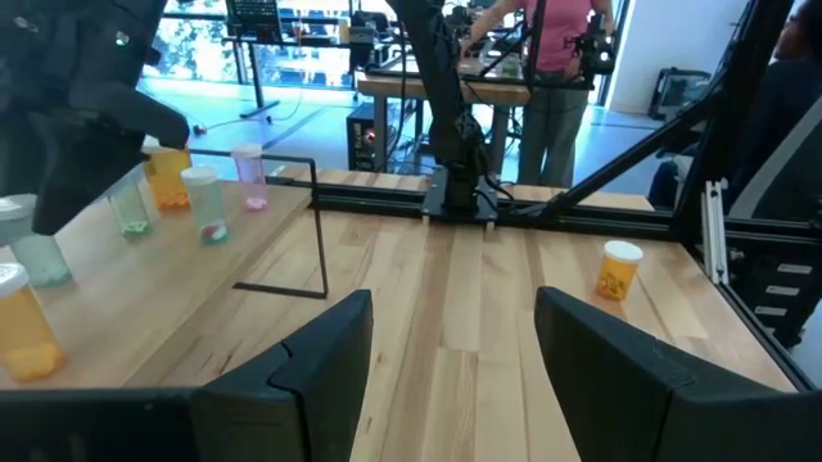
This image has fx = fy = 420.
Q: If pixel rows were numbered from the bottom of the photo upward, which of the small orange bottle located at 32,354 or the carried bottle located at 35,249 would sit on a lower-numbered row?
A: the small orange bottle
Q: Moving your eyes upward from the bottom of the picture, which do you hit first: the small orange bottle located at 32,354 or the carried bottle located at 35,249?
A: the small orange bottle
